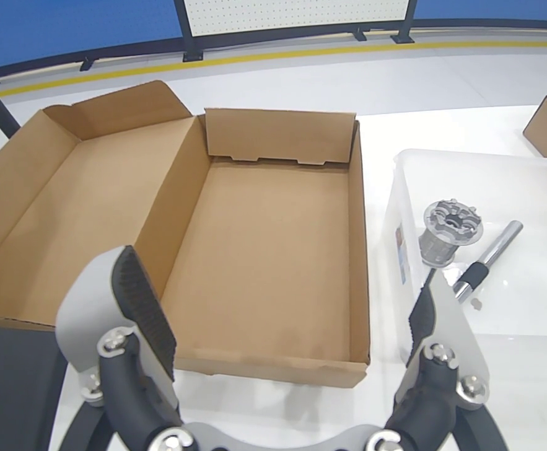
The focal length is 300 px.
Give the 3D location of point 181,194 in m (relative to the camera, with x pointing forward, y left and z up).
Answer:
(0.371, 0.114, 0.039)

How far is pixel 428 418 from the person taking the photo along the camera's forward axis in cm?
6.7

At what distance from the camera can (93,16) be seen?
1.495 m

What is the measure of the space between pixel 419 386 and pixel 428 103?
1664 mm

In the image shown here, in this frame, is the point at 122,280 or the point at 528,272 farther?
the point at 528,272

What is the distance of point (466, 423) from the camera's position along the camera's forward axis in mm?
74

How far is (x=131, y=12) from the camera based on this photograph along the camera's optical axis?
5.005ft

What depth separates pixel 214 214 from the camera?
1.277 feet

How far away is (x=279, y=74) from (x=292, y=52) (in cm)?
26.0

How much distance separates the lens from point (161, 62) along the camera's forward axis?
178.5 centimetres

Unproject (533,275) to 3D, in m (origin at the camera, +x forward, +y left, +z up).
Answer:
(0.318, -0.287, -0.054)

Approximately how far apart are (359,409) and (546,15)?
2835 millimetres

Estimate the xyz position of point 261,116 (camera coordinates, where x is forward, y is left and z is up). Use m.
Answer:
(0.398, 0.016, 0.139)

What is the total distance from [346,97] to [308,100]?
0.186m

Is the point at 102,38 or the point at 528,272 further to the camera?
the point at 102,38

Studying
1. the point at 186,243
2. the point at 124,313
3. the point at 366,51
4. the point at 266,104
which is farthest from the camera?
the point at 366,51

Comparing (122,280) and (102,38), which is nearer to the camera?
(122,280)

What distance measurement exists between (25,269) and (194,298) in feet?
0.615

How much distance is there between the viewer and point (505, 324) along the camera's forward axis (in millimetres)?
285

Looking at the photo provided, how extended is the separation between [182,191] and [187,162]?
0.042m

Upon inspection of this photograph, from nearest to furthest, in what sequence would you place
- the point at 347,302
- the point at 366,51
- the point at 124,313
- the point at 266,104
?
the point at 124,313, the point at 347,302, the point at 266,104, the point at 366,51

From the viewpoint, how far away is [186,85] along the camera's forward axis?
5.291 feet

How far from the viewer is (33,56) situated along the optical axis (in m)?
1.558
